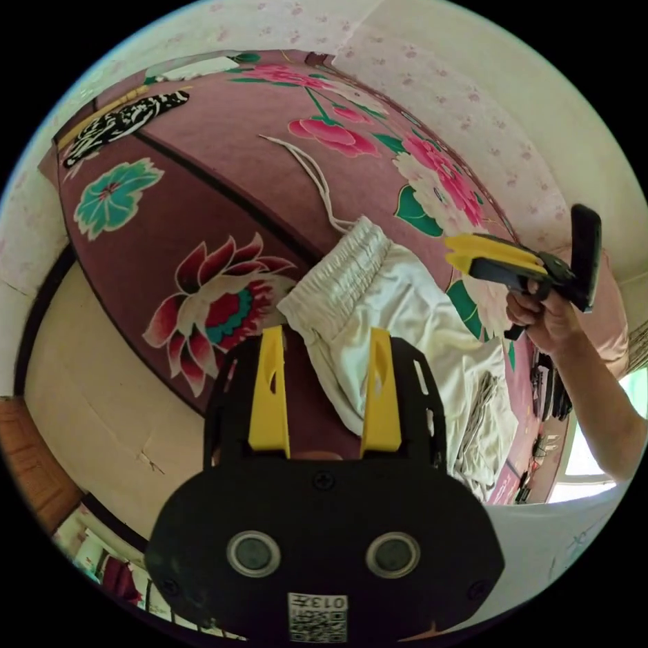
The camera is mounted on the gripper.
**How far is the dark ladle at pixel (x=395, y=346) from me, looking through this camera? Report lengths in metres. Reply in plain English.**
I can't see the dark ladle here.

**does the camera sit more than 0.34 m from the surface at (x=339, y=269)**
no

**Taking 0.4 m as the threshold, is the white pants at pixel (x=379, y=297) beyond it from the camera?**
no

